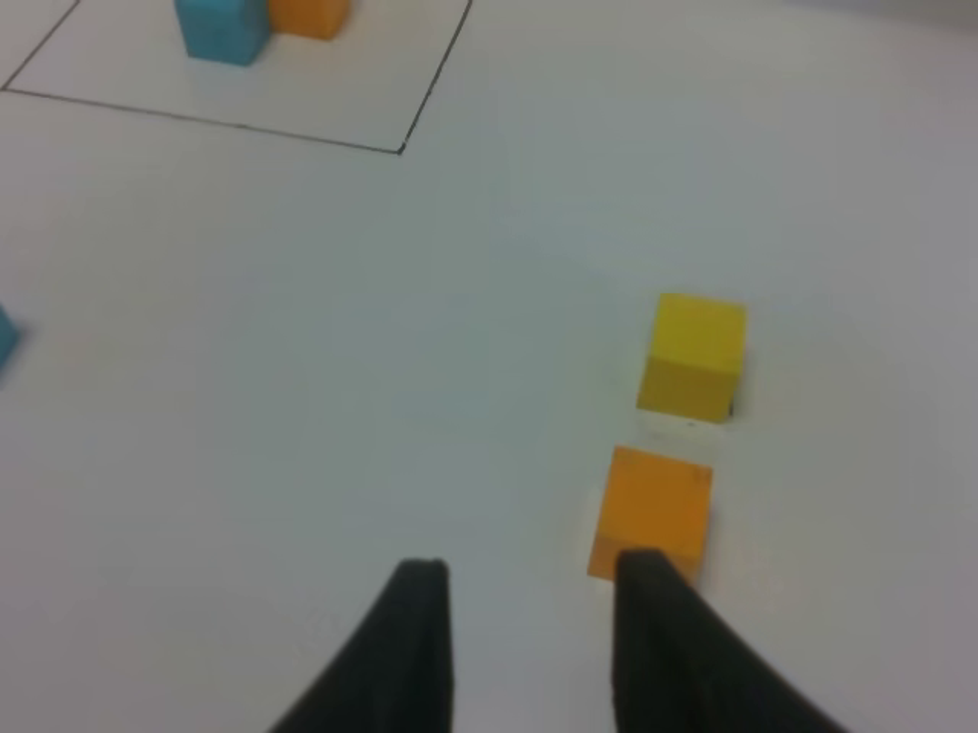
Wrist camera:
- I need the length of the yellow block at [694, 365]. Round it.
- ~0.05 meters
- What's the minimum gripper opening that fits around the yellow block at [694, 365]? Round it.
- ~0.04 meters
